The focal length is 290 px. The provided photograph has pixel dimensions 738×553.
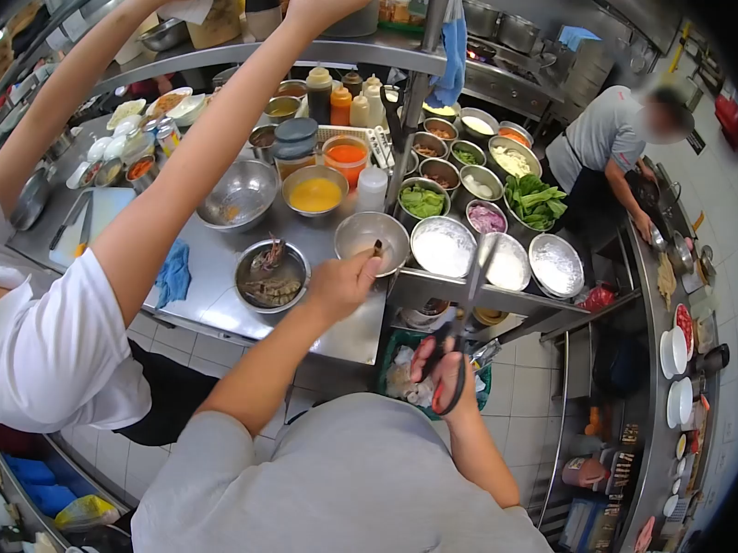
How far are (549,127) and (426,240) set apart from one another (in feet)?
8.69

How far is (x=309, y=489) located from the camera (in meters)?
0.19

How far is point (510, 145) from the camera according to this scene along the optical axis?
849mm

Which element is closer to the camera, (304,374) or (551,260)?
(551,260)

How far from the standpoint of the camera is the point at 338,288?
38.8 centimetres

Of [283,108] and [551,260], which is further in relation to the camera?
[283,108]

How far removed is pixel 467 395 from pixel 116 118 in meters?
1.86

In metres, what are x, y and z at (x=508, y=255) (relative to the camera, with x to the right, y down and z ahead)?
(0.358, -0.053, 0.665)

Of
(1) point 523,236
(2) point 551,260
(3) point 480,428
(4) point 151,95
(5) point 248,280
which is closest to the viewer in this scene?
(3) point 480,428

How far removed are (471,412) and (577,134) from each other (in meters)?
1.43

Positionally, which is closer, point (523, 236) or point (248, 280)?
point (248, 280)

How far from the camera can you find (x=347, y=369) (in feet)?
4.40

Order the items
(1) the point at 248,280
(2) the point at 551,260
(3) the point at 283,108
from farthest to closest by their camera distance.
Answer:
1. (3) the point at 283,108
2. (2) the point at 551,260
3. (1) the point at 248,280

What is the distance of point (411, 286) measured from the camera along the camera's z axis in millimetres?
935

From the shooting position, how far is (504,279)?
0.63 metres

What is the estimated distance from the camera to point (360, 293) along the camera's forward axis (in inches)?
15.63

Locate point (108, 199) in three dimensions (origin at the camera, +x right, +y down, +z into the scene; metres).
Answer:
(-1.083, -0.337, 0.783)

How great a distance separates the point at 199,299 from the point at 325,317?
1.364 ft

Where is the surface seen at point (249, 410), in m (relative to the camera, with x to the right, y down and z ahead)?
(-0.156, 0.180, 0.325)

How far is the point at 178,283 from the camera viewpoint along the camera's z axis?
2.006ft

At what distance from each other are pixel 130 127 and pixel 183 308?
101.3cm

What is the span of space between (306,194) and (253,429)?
2.014 ft

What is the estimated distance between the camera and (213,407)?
30.7 centimetres
